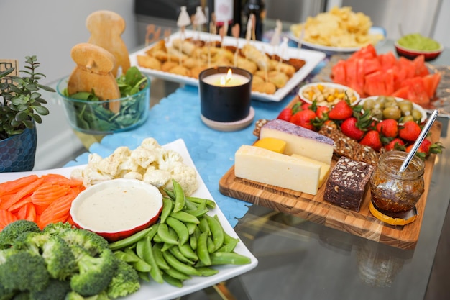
Which of these is bigger in the real scene: the white rectangular platter seen at 230,40 or the glass bowl of greens seen at 100,110? Answer in a sentence. Size-wise, of the white rectangular platter seen at 230,40 and the glass bowl of greens seen at 100,110, the bigger one is the white rectangular platter.
Could you estimate how far the bowl of potato chips seen at 337,32 is from the camera? No need to be exact. Answer in a sentence. The bowl of potato chips seen at 337,32 sits 5 ft from the camera.
Which of the glass bowl of greens seen at 100,110 and the white rectangular platter seen at 230,40 is at the front, depth-wise? Answer in a sentence. From the camera's viewpoint, the closer of the glass bowl of greens seen at 100,110 and the white rectangular platter seen at 230,40 is the glass bowl of greens.
How far are the block of cheese seen at 277,169 and the glass bowl of greens seen at 100,110 from each other? No need to be exact. Reply in plain English. Straight-line distance, the block of cheese seen at 277,169 to the glass bowl of greens seen at 100,110: 1 ft.
Give an estimate of the distance between the white rectangular platter seen at 230,40 and the bowl of potato chips seen at 337,32. No need to be exact. Answer in a sentence. The distance of the white rectangular platter seen at 230,40 from the bowl of potato chips seen at 337,32 is about 1 ft.
